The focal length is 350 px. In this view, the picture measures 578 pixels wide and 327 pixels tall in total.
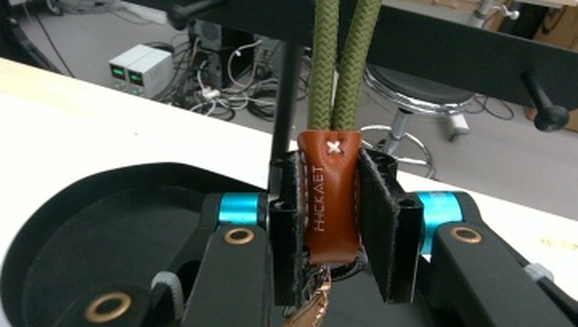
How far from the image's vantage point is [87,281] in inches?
9.44

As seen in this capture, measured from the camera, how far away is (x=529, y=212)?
1.228 ft

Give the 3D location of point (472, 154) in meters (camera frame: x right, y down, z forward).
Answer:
(0.891, -0.042, 1.675)

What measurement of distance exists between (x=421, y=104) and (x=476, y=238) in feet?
3.146

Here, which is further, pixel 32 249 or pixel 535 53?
pixel 32 249

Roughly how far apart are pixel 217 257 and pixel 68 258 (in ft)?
0.804

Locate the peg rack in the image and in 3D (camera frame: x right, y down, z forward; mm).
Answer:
(435, 52), at (62, -47, 146)

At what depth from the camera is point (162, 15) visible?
2.263 meters

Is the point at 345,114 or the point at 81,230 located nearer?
the point at 345,114

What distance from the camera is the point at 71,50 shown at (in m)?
1.801

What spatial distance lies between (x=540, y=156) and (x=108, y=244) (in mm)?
2039

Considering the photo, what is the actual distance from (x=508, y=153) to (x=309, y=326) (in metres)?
1.955

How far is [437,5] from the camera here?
1.747 m

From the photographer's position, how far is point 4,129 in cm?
34.5

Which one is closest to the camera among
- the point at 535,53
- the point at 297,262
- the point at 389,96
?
the point at 297,262

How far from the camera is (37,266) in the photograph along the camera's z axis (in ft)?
0.793

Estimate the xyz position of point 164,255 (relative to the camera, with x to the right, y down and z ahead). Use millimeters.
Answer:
(-93, 69, 261)

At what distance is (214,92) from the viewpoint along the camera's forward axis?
5.294 feet
